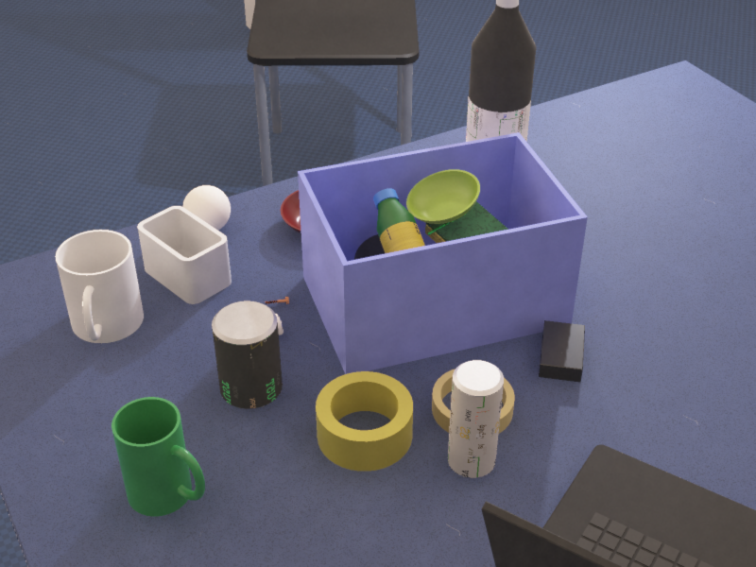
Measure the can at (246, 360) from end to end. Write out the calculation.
Actual span ≈ 12.6 cm
Edges: (242, 301), (251, 408)
Span in the image = sqrt((251 - 242)^2 + (408 - 301)^2) = 107 px
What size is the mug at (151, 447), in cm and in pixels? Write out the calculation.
Actual span ≈ 12.5 cm
Edges: (136, 400), (173, 511)
Span in the image = sqrt((173 - 136)^2 + (511 - 400)^2) = 117 px
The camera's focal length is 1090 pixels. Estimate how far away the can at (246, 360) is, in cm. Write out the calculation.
Depth = focal length * actual span / span in the image = 1090 * 12.6 / 107 = 128.4 cm
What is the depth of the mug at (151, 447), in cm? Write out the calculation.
Depth = focal length * actual span / span in the image = 1090 * 12.5 / 117 = 116.5 cm
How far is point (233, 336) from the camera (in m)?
1.206
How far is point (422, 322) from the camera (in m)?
1.301
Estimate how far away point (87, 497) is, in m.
1.170
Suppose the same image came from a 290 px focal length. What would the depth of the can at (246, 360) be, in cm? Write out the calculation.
Depth = focal length * actual span / span in the image = 290 * 12.6 / 107 = 34.1 cm
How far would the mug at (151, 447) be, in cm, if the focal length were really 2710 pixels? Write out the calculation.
Depth = focal length * actual span / span in the image = 2710 * 12.5 / 117 = 289.5 cm
